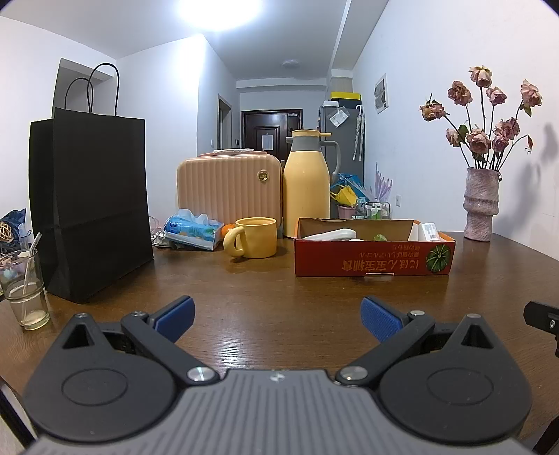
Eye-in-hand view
Which of the spot at column 422, row 217 and the spot at column 127, row 107 is at the front, depth-wise? Format: JSON
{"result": "spot at column 422, row 217"}
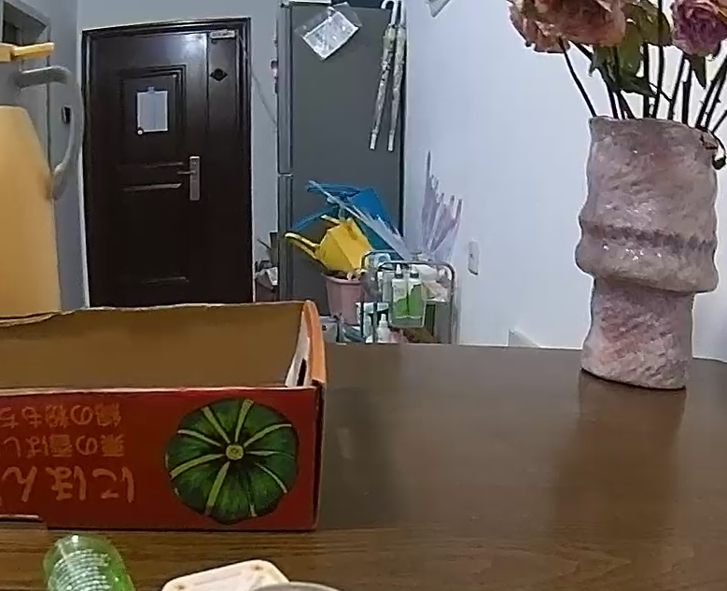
Which of the spot at column 490, row 247 and the spot at column 392, row 239 is at the front, depth-wise? Format: JSON
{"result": "spot at column 490, row 247"}
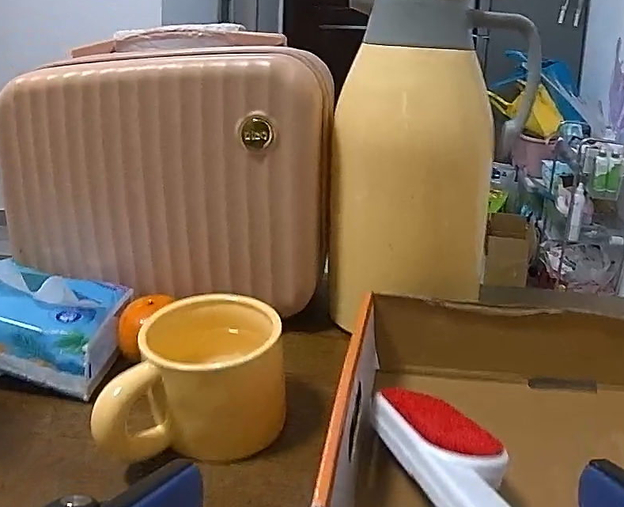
Which of the spot at column 141, row 236 and the spot at column 436, row 423 is at the front, depth-wise? Format: JSON
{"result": "spot at column 436, row 423"}
